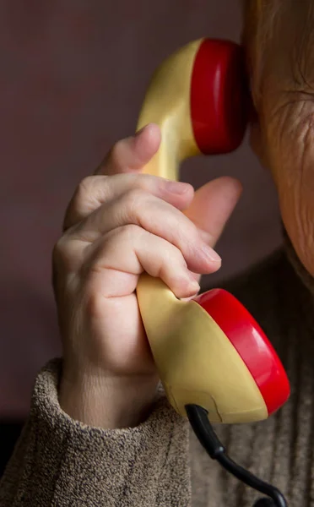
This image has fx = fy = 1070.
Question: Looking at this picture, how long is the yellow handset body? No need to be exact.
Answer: I make the yellow handset body about 21cm.

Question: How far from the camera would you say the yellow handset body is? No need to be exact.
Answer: Around 63cm.

